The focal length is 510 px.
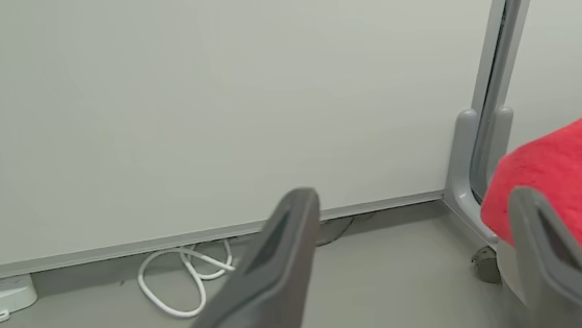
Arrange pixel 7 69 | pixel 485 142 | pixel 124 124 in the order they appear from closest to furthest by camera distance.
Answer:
pixel 7 69, pixel 124 124, pixel 485 142

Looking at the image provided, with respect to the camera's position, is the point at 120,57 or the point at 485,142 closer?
the point at 120,57

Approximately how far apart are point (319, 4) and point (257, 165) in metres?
0.245

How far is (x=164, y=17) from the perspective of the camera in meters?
0.649

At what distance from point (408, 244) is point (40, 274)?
56.6 centimetres

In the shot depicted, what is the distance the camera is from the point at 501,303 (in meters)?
0.743

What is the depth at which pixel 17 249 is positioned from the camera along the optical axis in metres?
0.750

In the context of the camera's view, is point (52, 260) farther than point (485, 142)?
No

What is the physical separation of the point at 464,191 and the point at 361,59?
1.082 feet

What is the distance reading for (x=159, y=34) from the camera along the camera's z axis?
658 millimetres

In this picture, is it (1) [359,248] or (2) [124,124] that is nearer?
(2) [124,124]

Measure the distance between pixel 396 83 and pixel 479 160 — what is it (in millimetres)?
248

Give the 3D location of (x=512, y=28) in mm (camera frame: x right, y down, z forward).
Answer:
(352, -221, 764)

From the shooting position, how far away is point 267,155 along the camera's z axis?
773 millimetres

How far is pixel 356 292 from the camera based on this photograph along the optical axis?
79.0 centimetres

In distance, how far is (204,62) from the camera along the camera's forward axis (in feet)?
2.251

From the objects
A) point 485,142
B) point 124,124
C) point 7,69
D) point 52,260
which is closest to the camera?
point 7,69

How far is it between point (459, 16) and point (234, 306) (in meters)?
0.746

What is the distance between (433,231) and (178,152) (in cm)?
46.3

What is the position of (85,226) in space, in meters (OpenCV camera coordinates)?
(-0.261, 0.083, 0.758)

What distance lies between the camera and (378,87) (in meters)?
0.762

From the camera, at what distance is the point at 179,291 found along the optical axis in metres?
0.809

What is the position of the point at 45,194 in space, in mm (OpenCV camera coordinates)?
(-294, 38, 722)
